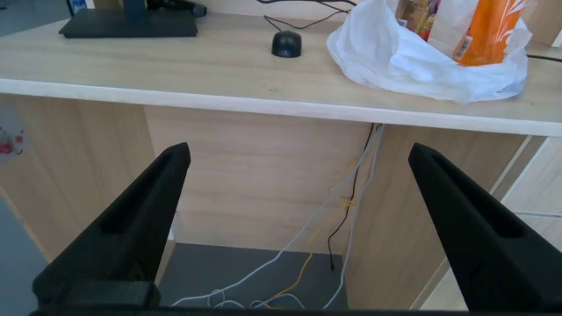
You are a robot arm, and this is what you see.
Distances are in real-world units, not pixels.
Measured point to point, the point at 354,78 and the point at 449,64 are 12.9 cm apart.
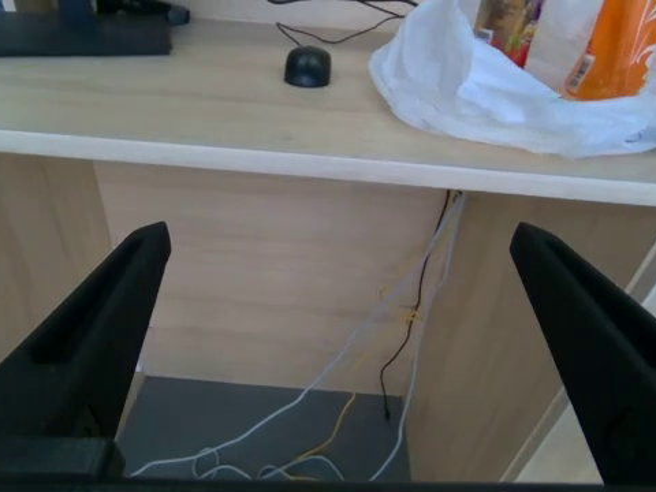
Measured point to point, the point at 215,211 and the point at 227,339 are 40.3 cm apart.
